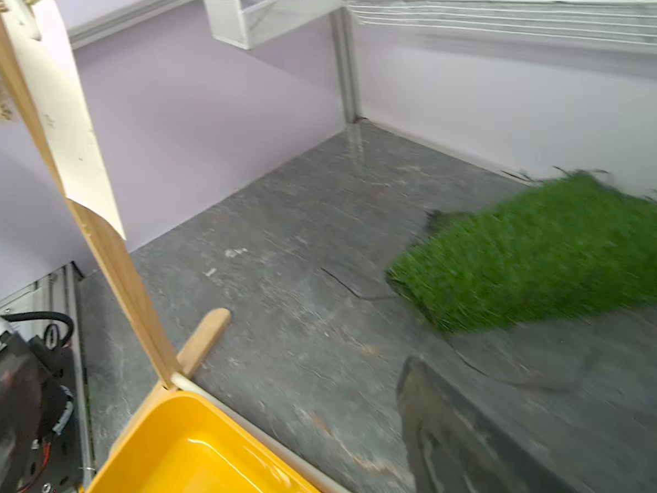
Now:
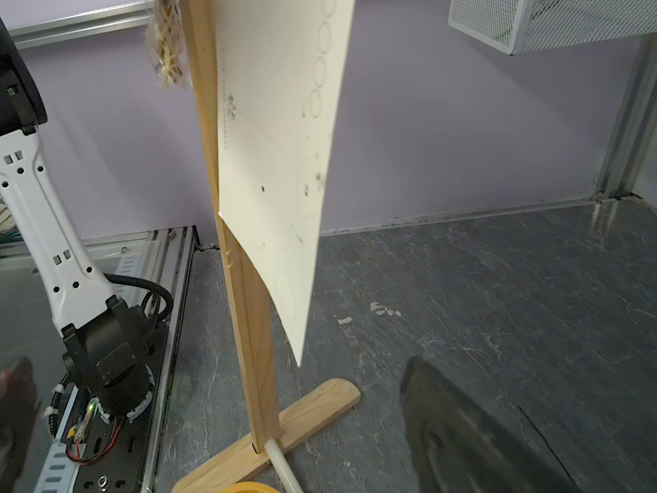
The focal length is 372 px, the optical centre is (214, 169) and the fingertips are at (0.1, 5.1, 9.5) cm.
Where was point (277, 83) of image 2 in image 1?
[65, 97]
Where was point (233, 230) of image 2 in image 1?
[78, 201]
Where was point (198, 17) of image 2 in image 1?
[11, 74]
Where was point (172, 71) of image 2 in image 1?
[4, 113]
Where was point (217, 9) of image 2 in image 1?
[21, 67]
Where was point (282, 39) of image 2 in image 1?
[58, 75]
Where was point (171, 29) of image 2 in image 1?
out of view
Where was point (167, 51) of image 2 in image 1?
out of view
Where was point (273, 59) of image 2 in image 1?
[59, 86]
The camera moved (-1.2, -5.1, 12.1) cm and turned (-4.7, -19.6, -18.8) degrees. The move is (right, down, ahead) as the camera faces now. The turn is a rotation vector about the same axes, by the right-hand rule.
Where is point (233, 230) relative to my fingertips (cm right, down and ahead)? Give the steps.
In image 1: (78, 201)
Lens distortion: small
With the camera's turn undone = (78, 201) rotated by (4.7, 19.6, 18.8) degrees = (211, 147)
Shift in y = 147 - 230 = -83 px
Pixels from centre = 147 - 169 = -22 px
Depth = (focal length * move down - pixels from centre * move ahead) / shift = (372 * (-5.1) - (-22) * 12.1) / (-83) = (-1897.2 - (-266.2)) / (-83) = -1631 / (-83) = 19.7 cm
Right of the camera ~ 1.0 cm
Down from the camera ~ 3.0 cm
Offset = (right, down, depth) - fingertips = (1.0, 3.0, 19.7) - (0.1, 5.1, 9.5) = (0.9, -2.1, 10.2) cm
Between the fingers? no
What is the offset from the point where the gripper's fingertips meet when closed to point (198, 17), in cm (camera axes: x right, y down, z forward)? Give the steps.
In image 1: (11, 74)
Lens distortion: small
With the camera's turn undone = (11, 74) rotated by (4.7, 19.6, 18.8) degrees = (191, 15)
Shift in x = 191 - 198 = -7 px, too small to triangulate
Depth by eye ~ 16.6 cm
Right of the camera ~ -0.7 cm
Down from the camera ~ -6.3 cm
Offset = (right, down, depth) - fingertips = (-0.7, -6.3, 16.6) - (0.1, 5.1, 9.5) = (-0.8, -11.4, 7.1) cm
Between the fingers? no
